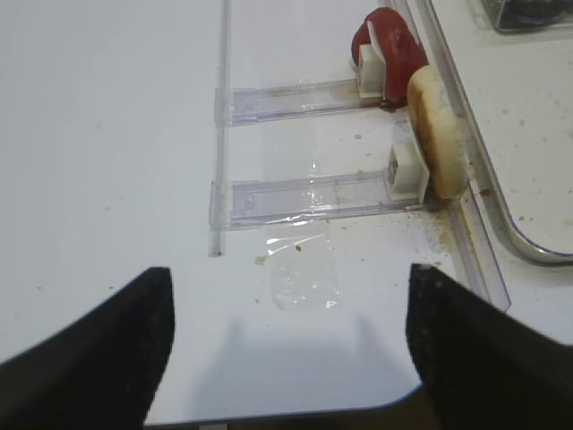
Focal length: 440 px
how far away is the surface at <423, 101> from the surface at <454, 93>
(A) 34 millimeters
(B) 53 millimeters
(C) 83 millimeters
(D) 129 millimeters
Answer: D
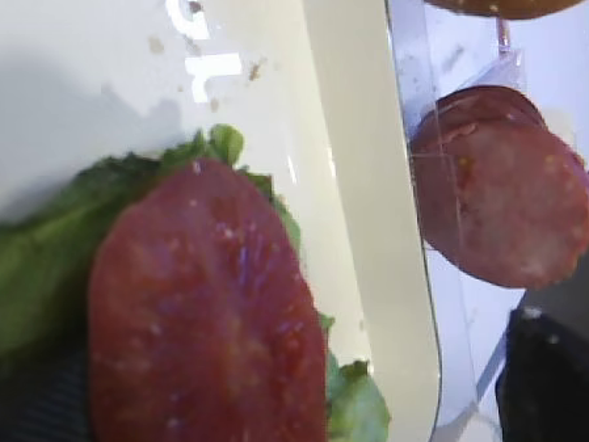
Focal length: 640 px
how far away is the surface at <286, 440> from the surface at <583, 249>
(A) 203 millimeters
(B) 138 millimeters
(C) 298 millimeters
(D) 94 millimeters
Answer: B
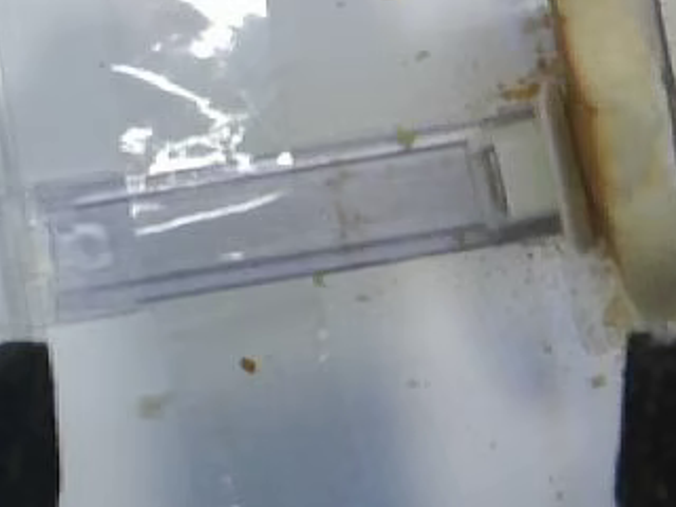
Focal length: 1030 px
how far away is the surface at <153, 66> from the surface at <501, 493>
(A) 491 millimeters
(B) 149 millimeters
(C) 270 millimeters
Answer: B
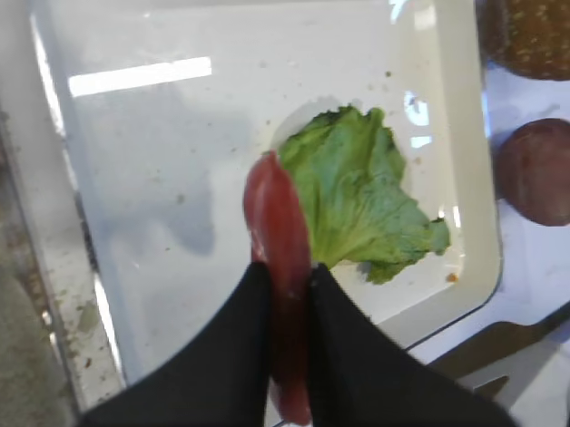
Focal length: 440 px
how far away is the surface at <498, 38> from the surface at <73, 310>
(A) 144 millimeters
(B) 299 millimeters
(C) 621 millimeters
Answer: B
